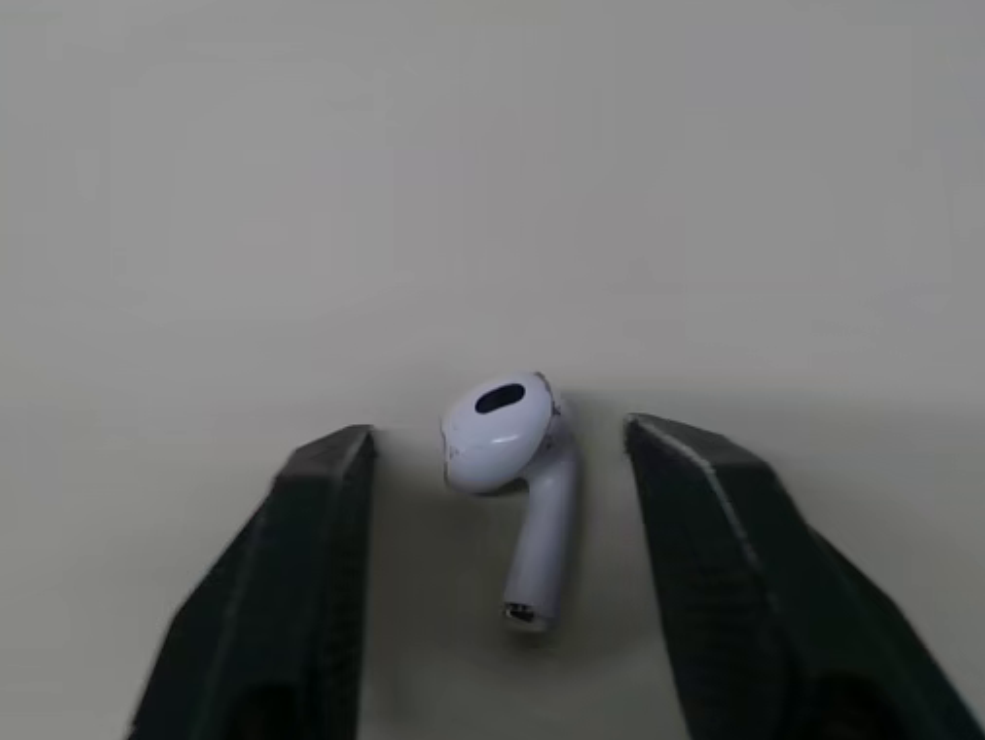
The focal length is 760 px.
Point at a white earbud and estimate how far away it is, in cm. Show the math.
Location: (507, 431)
Opposite edges: (487, 384), (556, 613)
Apparent size = √((556 − 487)² + (613 − 384)²) = 239 px
Real size ≈ 2.9 cm
Distance = focal length × real size ÷ apparent size = 760 × 2.9 ÷ 239 = 9.2 cm
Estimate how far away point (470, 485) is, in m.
0.095
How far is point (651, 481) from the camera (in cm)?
9.7
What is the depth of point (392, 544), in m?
0.098
